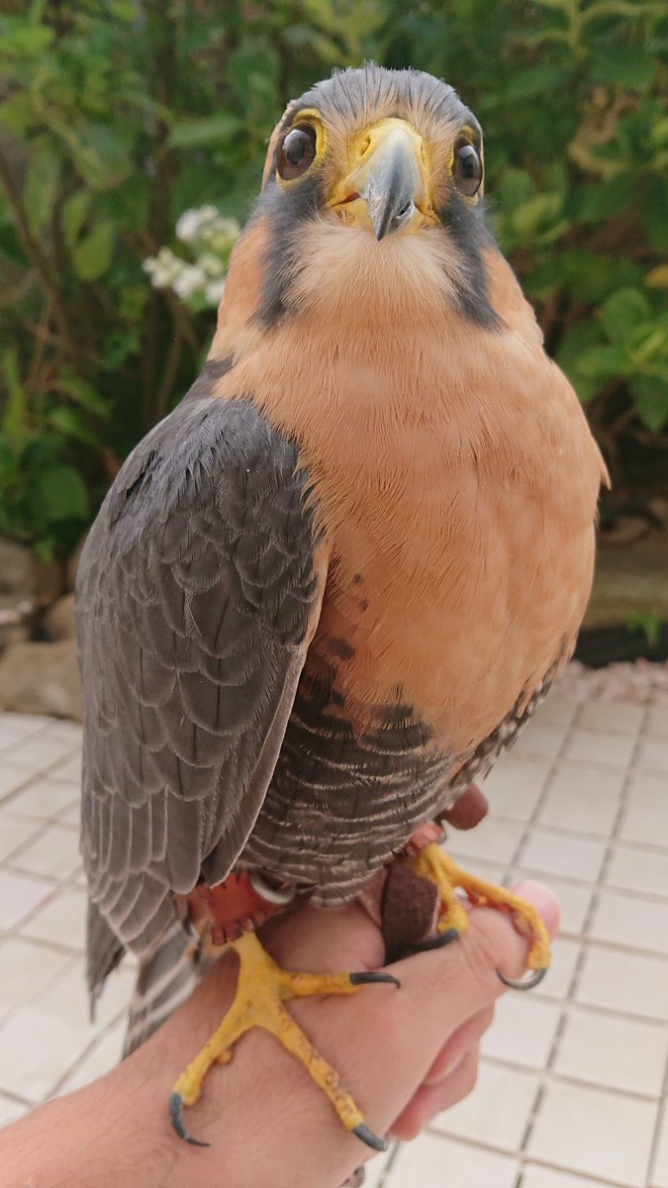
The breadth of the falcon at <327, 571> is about 0.112 meters.
